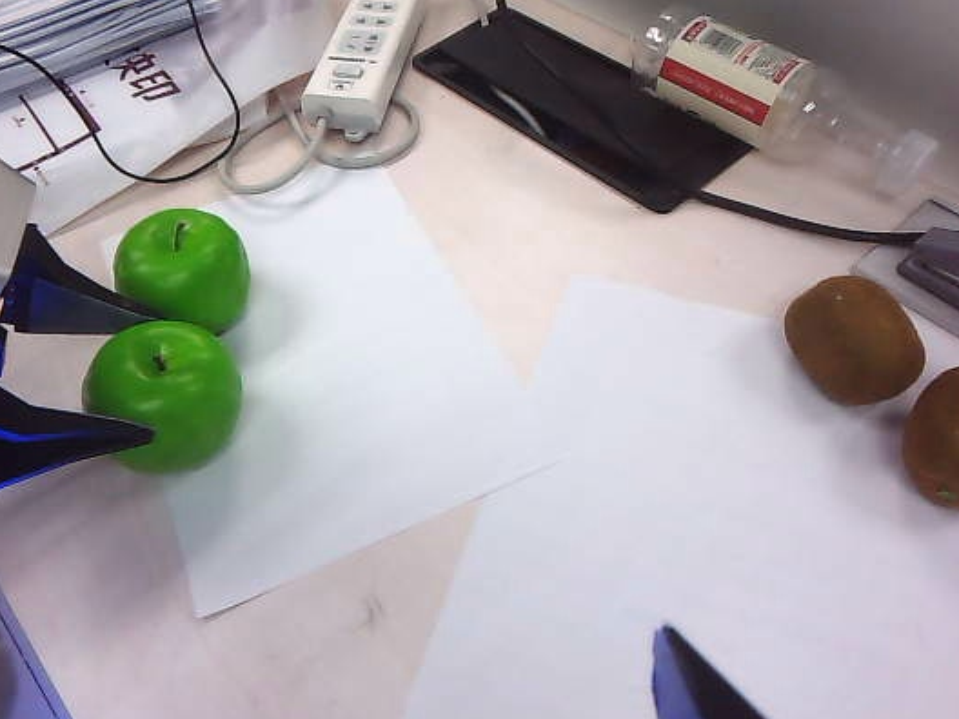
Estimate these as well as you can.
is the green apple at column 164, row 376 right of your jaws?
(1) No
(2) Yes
(1)
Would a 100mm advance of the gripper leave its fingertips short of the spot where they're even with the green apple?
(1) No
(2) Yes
(2)
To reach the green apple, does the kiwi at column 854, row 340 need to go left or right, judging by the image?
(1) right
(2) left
(2)
